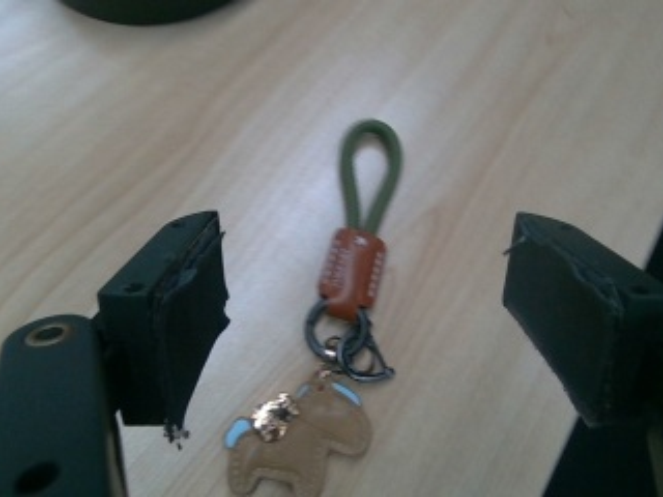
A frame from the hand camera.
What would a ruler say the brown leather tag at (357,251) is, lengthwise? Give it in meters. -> About 0.040m.
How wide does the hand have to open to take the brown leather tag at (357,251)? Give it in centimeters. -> About 2.6cm.
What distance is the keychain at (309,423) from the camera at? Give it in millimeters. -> About 181mm.
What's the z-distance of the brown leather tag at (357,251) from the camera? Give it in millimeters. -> About 203mm.
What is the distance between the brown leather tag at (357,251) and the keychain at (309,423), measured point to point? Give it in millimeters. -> About 75mm.
